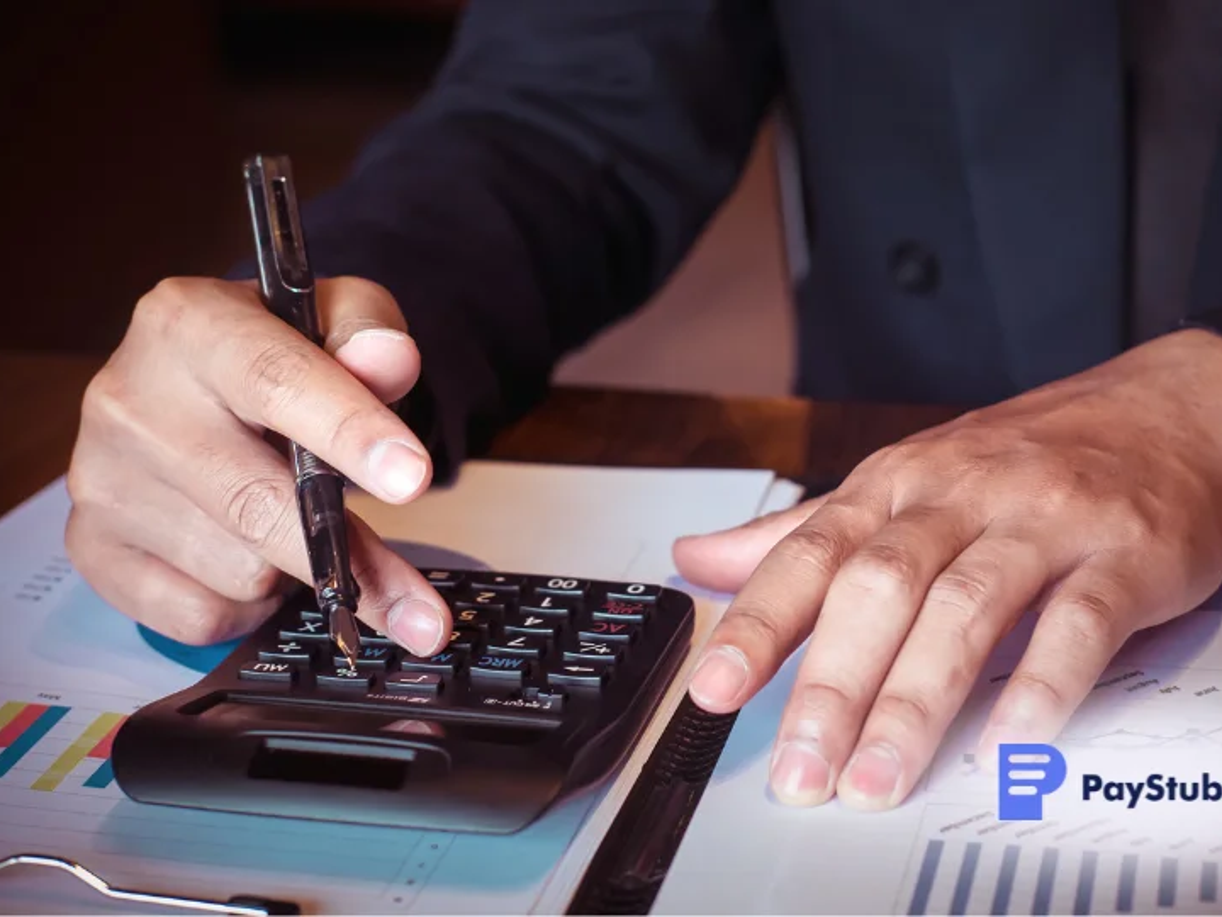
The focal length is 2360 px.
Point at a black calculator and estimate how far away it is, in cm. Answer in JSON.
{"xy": [421, 714], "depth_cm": 51.1}
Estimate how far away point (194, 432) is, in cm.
56.2
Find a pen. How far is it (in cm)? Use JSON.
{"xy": [308, 467], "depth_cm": 54.3}
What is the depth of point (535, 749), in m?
0.495
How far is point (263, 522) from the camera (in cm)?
54.9
